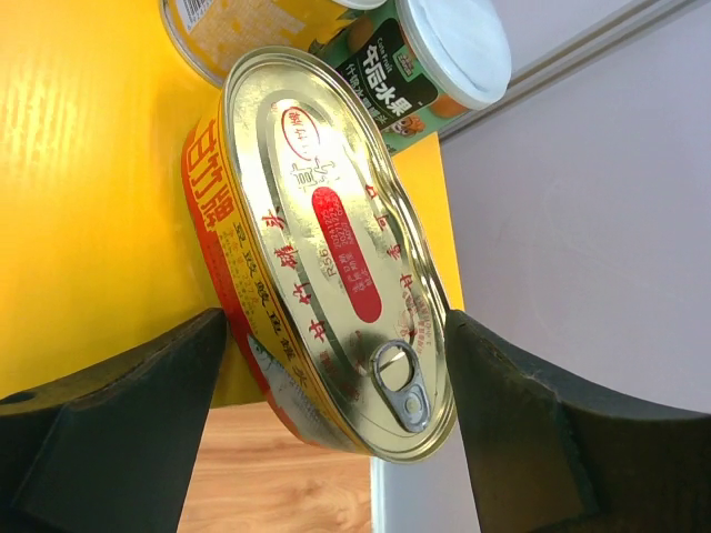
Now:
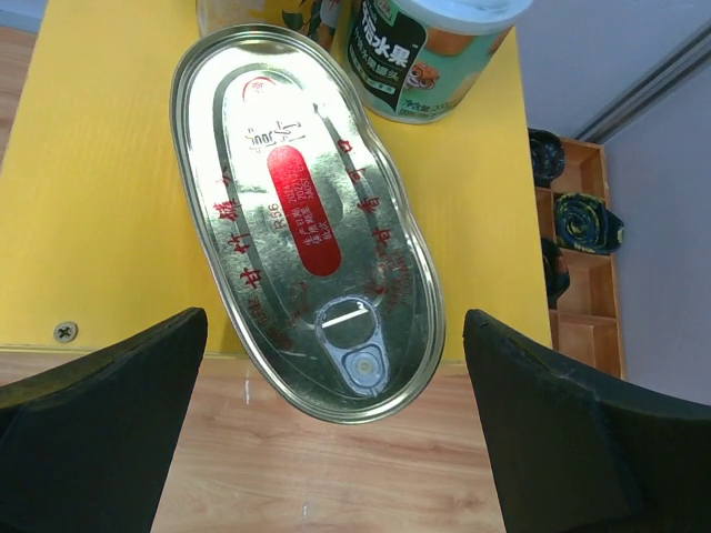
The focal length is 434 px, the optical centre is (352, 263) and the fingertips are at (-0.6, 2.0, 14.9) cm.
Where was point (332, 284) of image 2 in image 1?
[379, 330]
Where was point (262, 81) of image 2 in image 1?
[298, 112]
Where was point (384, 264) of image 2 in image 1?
[411, 308]
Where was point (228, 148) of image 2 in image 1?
[278, 185]
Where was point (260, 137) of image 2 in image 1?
[303, 175]
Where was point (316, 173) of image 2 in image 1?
[352, 218]
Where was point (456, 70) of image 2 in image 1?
[435, 127]
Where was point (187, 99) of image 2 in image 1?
[236, 123]
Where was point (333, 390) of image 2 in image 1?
[395, 431]
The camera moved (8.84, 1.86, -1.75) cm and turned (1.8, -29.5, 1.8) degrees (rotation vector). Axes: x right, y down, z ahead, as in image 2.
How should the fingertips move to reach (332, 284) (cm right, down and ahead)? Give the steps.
Same point in image 1: (379, 330)
Lens distortion: small
Without the rotation = (379, 330) rotated by (-1.8, 29.5, -1.8) degrees = (639, 354)
Parallax in x = 639 - 332 = 307 px
Pixels from centre = 639 - 352 = 287 px
Depth = (focal length * move right - pixels from centre * move ahead) / parallax = (434 * 8.84 - 287 * (-1.75)) / 307 = (3836.56 - (-502.25)) / 307 = 4338.81 / 307 = 14.1 cm
Right of the camera = (x - centre x) * depth / focal length = (332 - 352) * 14.1 / 434 = -0.6 cm
Down from the camera = (y - centre y) * depth / focal length = (284 - 263) * 14.1 / 434 = 0.7 cm
From the fingertips = (right, down, depth) - fingertips = (-0.6, 0.7, 14.1) - (-0.6, 2.0, 14.9) = (0.0, -1.3, -0.8) cm
Between the fingers? maybe
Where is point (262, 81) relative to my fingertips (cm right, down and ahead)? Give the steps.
Same point in image 1: (298, 112)
Lens distortion: small
Without the rotation = (298, 112) rotated by (-1.8, 29.5, -1.8) degrees = (525, 116)
Parallax in x = 525 - 262 = 263 px
Pixels from centre = 525 - 352 = 173 px
Depth = (focal length * move right - pixels from centre * move ahead) / parallax = (434 * 8.84 - 173 * (-1.75)) / 263 = (3836.56 - (-302.75)) / 263 = 4139.31 / 263 = 15.7 cm
Right of the camera = (x - centre x) * depth / focal length = (262 - 352) * 15.7 / 434 = -3.3 cm
Down from the camera = (y - centre y) * depth / focal length = (81 - 263) * 15.7 / 434 = -6.6 cm
From the fingertips = (right, down, depth) - fingertips = (-3.3, -6.6, 15.7) - (-0.6, 2.0, 14.9) = (-2.7, -8.6, 0.8) cm
Between the fingers? no
